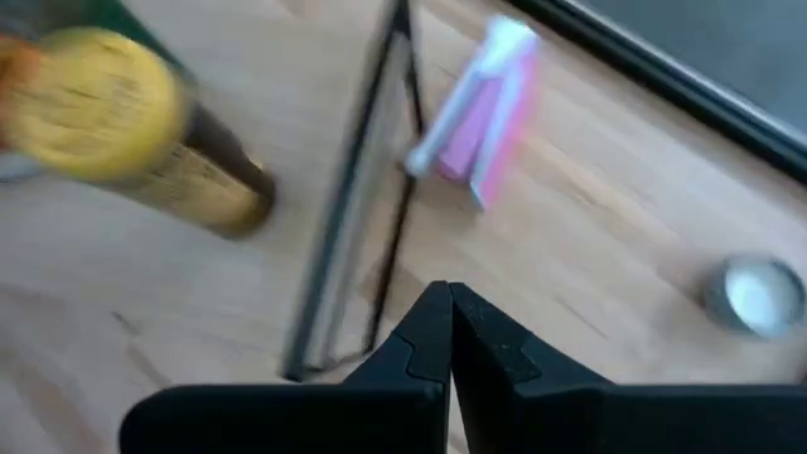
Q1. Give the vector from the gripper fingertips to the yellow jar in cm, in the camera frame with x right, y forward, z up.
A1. (-16.0, 9.5, 7.7)

